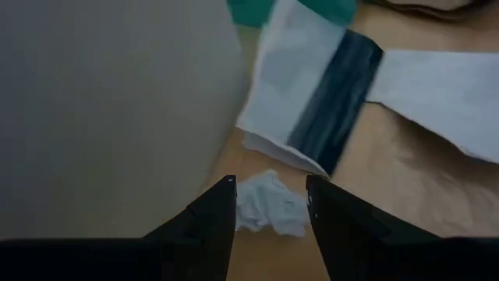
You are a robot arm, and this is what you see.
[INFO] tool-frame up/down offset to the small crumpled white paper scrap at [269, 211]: Down 1.6 centimetres
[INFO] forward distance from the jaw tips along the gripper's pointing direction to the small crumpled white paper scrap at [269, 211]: 0.5 centimetres
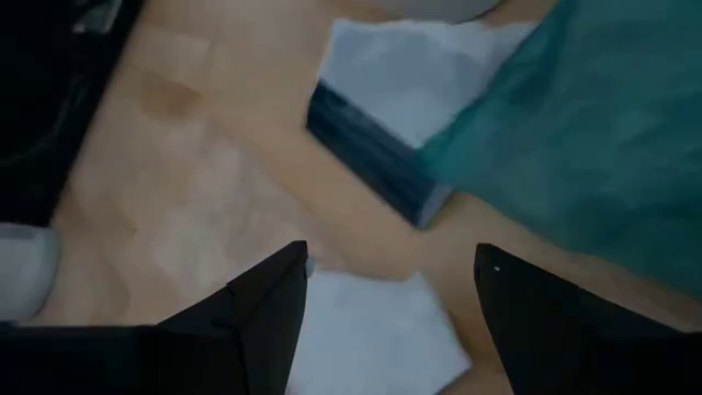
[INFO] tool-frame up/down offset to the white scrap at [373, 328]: Down 5.0 centimetres
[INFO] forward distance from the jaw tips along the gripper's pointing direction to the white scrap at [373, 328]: 2.8 centimetres
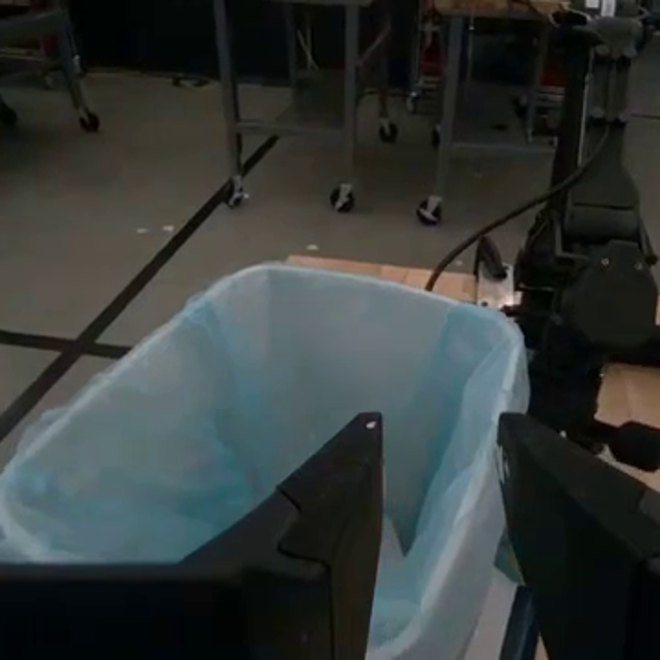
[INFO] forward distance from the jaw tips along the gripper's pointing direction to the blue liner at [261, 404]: 23.9 centimetres
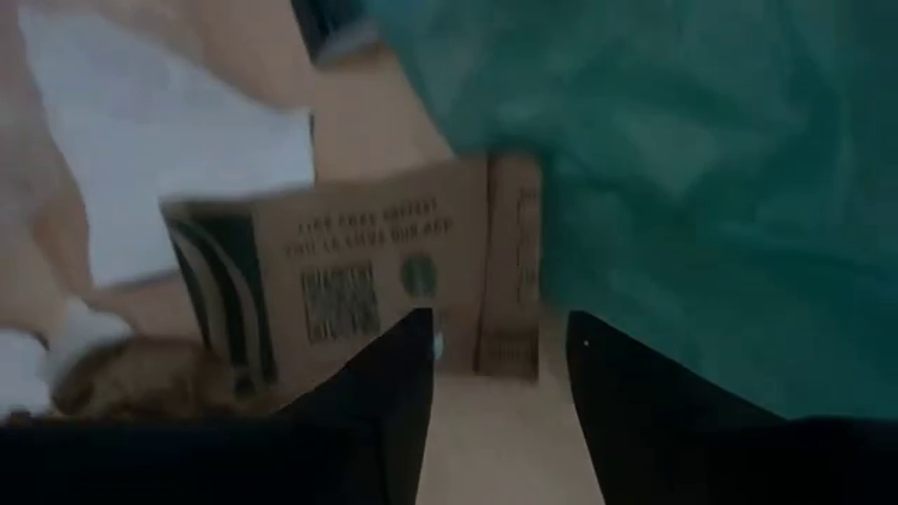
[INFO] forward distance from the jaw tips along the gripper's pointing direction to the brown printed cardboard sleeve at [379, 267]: 2.8 centimetres
